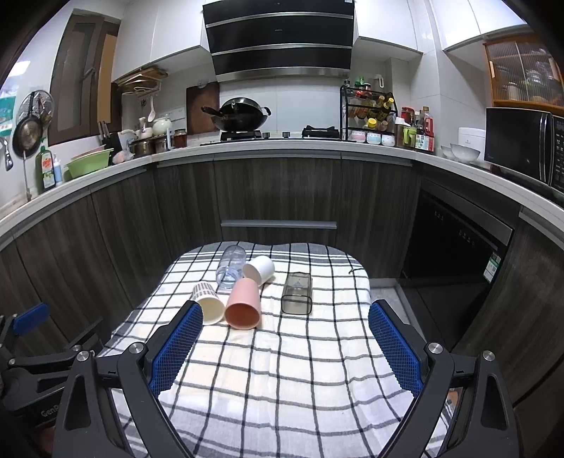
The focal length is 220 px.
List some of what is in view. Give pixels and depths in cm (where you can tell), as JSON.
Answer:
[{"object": "pink cup", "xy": [244, 299], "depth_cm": 41.0}, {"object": "patterned cream cup", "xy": [209, 301], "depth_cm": 42.3}, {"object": "white cup", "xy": [259, 270], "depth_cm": 52.6}, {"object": "smoky square cup", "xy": [298, 292], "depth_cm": 52.9}, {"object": "clear cup", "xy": [232, 264]}]

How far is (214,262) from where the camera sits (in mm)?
657

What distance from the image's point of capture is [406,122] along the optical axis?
3.343 feet

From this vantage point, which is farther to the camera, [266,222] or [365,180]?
[266,222]

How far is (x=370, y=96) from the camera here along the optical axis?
1022 millimetres

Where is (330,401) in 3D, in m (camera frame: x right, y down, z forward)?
(0.071, 0.250, 0.270)

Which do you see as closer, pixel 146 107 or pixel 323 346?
pixel 323 346

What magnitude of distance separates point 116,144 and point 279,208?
48.55 inches

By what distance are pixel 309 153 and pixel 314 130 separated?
0.249 meters

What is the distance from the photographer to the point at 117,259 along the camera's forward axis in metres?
0.766

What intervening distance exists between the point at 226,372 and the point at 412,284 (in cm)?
98.7

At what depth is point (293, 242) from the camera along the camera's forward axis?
1116mm

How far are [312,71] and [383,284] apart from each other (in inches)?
56.15

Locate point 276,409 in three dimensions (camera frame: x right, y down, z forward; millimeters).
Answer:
(-14, 258, 263)

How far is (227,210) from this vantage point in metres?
1.070

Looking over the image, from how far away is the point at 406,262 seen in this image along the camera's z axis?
1.051 m

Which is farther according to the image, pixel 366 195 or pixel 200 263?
pixel 366 195

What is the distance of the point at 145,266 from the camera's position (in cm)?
98.2
